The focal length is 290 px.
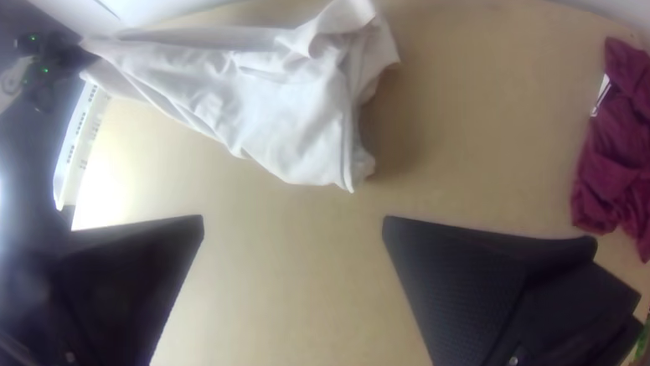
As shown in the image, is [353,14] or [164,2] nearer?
[353,14]

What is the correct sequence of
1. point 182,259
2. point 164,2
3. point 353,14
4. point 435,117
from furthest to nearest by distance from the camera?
point 164,2 > point 435,117 > point 353,14 > point 182,259

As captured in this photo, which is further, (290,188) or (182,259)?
(290,188)

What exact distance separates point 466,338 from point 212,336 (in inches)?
15.89

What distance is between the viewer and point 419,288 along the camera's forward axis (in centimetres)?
8.5

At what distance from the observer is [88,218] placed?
21.41 inches

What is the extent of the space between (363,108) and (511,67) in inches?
8.33

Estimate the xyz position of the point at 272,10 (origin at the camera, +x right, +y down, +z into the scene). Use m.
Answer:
(-0.092, -0.317, 0.456)

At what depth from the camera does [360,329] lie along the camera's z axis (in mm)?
300

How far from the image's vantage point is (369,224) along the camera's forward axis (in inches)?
12.75

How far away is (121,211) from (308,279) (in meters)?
0.43

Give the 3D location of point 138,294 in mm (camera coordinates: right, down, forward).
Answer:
(-48, 32, 61)

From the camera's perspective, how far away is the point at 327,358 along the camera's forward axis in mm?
303

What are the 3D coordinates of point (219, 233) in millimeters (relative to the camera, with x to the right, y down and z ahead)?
(-149, 75, 391)

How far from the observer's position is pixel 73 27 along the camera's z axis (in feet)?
3.07

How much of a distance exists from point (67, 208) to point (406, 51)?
37.10 inches

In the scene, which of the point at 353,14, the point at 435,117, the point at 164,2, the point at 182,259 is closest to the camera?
the point at 182,259

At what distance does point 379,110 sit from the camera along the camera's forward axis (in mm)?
348

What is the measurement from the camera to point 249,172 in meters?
0.40

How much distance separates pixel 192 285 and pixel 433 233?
0.41 m

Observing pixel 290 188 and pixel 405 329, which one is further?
pixel 290 188

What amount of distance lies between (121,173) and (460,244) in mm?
658

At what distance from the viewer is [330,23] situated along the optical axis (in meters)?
0.28
